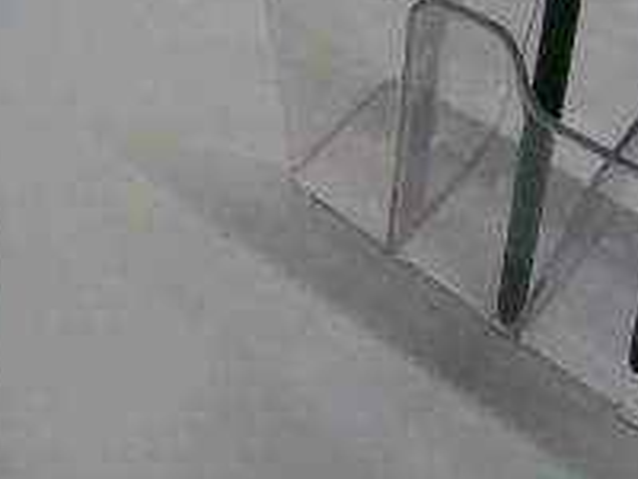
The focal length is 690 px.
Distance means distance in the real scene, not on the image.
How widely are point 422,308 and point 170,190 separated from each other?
8.9 cm

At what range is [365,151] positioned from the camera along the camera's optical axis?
17.5 centimetres

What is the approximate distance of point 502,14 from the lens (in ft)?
0.530

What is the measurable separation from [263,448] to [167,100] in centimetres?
12.7

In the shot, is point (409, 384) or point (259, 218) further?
point (259, 218)

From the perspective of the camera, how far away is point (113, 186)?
22.7 cm

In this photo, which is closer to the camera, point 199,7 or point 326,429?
point 326,429

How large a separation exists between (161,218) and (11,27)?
0.118 metres

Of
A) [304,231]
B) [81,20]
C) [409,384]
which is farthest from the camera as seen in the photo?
[81,20]

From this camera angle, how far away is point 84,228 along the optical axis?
8.64 inches

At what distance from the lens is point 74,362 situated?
0.198 m

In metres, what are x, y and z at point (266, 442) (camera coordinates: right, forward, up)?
(-0.014, 0.186, -0.054)

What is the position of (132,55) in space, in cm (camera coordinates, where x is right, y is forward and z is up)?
(-7.1, 25.5, 7.0)

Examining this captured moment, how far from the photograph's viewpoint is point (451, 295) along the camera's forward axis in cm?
20.1

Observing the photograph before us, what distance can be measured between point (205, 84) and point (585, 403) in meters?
0.158

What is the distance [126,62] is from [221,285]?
0.103 meters

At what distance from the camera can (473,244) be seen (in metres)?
0.174

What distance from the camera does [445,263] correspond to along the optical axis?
19.3cm

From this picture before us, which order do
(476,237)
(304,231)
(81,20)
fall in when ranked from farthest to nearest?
(81,20), (304,231), (476,237)

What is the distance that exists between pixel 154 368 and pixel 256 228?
53 millimetres

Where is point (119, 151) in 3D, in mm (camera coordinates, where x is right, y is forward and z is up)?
(-69, 234, 30)

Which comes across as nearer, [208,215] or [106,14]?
[208,215]

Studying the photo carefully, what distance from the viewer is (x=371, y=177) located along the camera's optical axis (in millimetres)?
182
